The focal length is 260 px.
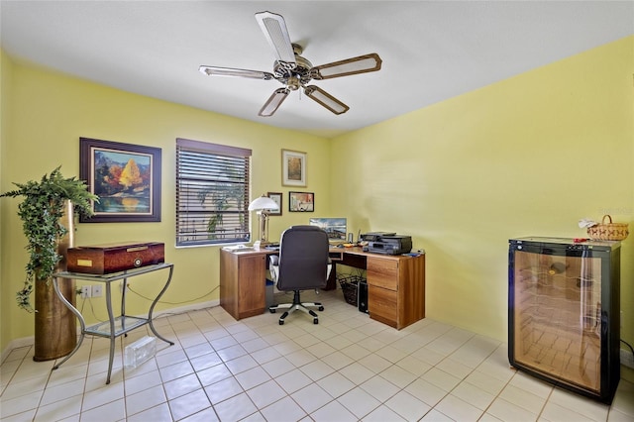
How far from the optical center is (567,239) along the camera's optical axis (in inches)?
80.3

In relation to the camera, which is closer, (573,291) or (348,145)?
(573,291)

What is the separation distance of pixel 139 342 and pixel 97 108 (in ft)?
7.50

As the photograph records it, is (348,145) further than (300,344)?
Yes

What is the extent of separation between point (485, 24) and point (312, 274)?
2.55 metres

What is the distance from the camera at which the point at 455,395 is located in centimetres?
172

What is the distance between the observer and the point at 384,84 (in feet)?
8.35

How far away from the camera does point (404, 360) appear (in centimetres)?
214

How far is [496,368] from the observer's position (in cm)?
204

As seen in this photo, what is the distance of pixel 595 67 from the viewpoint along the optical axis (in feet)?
6.47

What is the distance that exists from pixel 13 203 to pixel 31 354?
129 centimetres

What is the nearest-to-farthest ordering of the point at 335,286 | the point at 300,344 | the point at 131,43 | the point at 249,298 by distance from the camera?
the point at 131,43, the point at 300,344, the point at 249,298, the point at 335,286

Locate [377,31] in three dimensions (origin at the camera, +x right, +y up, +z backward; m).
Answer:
(0.43, 1.26, -1.80)

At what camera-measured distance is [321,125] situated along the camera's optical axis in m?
3.79

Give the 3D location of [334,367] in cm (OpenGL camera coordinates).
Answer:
(14, -123, -203)

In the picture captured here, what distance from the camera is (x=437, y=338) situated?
8.30 feet

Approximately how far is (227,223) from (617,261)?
3.71 meters

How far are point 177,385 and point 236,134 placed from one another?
2820 mm

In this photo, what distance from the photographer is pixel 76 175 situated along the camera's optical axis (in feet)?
8.16

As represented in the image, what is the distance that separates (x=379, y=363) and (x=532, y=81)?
276cm

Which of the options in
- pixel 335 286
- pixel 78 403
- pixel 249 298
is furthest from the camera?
pixel 335 286

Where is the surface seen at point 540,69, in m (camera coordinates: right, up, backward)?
(1.93, 1.22, -2.23)
